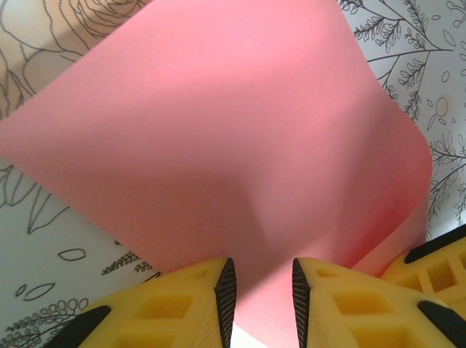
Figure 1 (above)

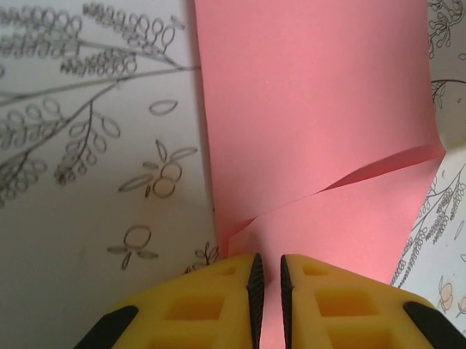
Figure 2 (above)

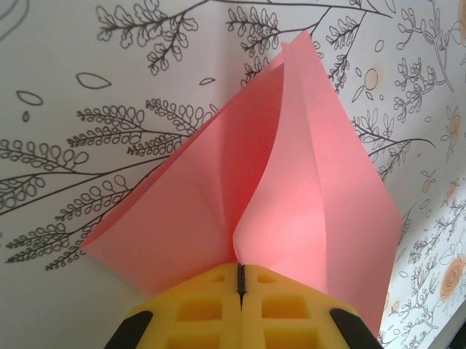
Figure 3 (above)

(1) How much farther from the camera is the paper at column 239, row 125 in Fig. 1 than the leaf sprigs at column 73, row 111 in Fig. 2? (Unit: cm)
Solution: 2.1 cm
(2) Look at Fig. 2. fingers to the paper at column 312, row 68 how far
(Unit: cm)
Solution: 6.0 cm
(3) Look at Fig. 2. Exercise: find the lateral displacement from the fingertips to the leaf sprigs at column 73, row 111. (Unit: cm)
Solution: left 4.1 cm
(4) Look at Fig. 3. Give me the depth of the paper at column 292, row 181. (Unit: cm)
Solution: 10.4 cm
